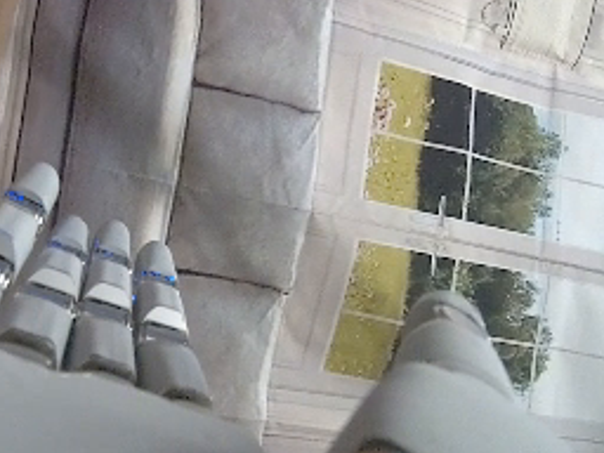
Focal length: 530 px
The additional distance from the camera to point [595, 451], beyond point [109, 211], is 21.8 cm.
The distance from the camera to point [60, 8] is 53.2 cm.
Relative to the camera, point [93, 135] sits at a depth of 54.8 cm.
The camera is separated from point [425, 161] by 67.0 cm.
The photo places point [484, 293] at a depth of 69.4 cm.
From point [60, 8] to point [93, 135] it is 12.7 cm.
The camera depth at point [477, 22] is 71.4 cm.
